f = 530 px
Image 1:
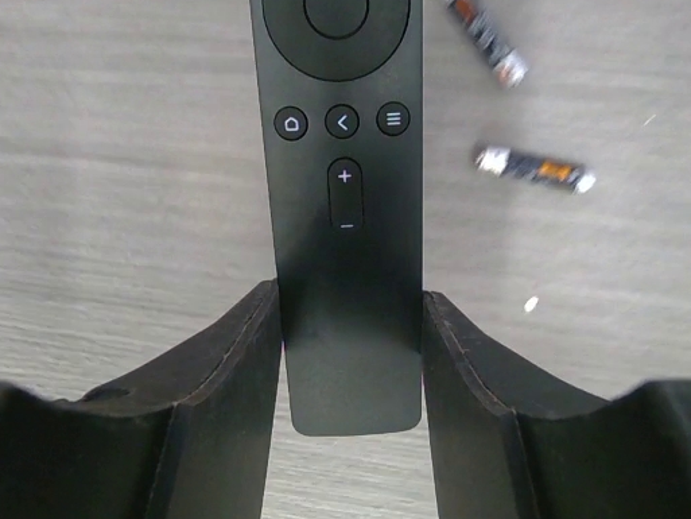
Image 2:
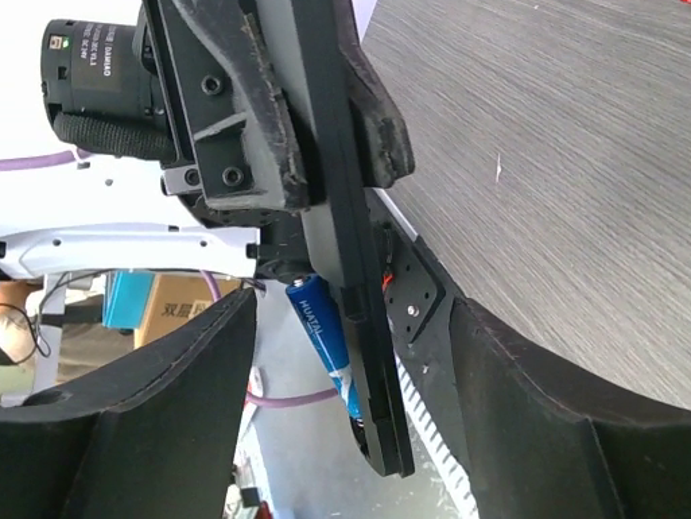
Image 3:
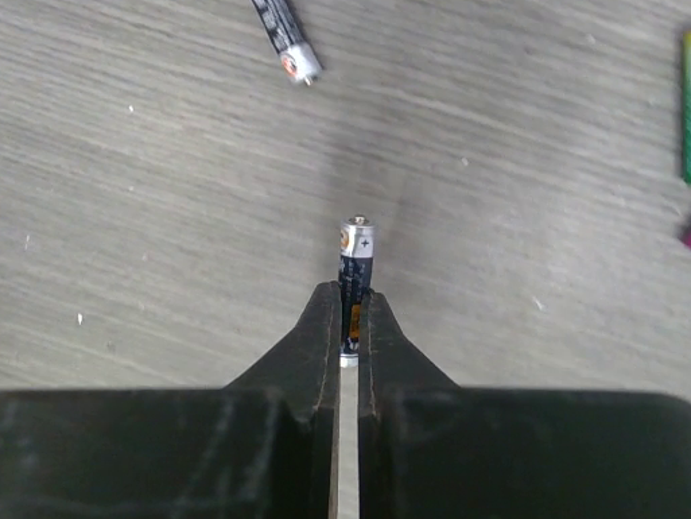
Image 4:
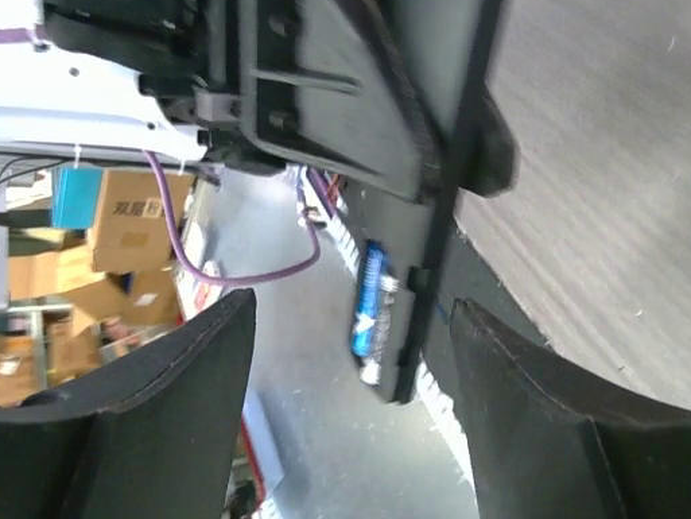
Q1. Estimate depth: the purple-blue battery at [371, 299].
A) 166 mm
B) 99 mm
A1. A)

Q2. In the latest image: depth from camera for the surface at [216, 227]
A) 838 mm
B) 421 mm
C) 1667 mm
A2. A)

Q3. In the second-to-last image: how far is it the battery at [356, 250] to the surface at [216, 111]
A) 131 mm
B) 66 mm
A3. B)

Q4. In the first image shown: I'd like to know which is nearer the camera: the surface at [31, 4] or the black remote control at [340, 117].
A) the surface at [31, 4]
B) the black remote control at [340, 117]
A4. B)

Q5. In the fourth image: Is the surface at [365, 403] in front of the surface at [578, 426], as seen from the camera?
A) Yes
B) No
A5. B)

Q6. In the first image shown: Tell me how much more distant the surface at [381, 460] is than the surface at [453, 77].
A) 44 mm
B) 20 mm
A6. A)

